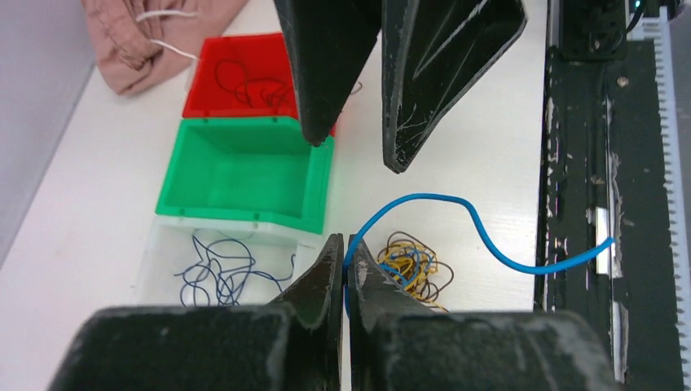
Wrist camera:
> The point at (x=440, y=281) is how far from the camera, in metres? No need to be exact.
0.38 m
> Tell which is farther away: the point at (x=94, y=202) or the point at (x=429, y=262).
the point at (x=94, y=202)
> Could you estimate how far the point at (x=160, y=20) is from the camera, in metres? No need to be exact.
0.54 m
